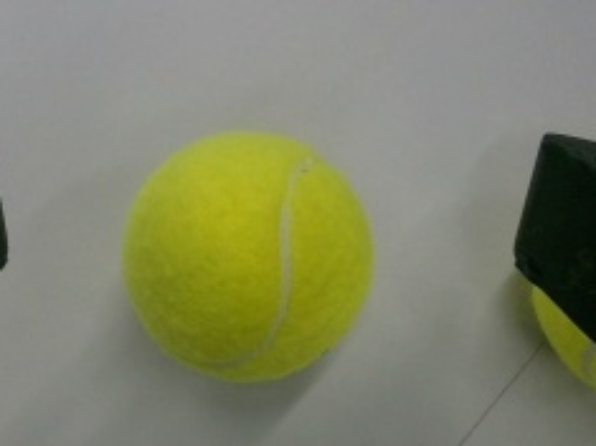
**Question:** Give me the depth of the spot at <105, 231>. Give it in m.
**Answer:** 0.175 metres

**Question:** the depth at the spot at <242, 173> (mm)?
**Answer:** 125 millimetres

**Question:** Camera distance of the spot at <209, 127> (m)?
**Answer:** 0.193 metres

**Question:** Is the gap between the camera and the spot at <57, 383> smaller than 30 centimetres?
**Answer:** Yep

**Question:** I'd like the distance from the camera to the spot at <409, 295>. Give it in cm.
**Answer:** 19.0 centimetres

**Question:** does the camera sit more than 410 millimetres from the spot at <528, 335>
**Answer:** Nope

